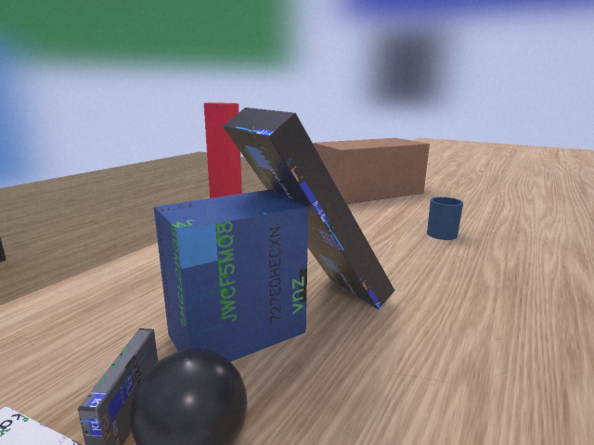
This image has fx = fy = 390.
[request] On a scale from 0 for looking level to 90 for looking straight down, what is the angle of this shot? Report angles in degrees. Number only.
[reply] 19
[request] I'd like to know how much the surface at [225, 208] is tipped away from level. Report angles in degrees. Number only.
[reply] 0
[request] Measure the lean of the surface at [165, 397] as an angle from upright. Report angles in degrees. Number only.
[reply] 53
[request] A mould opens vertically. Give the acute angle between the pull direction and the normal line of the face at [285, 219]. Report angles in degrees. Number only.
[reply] 90
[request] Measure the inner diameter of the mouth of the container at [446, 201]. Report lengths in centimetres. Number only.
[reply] 3
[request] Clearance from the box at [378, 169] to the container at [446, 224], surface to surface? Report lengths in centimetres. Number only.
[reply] 15
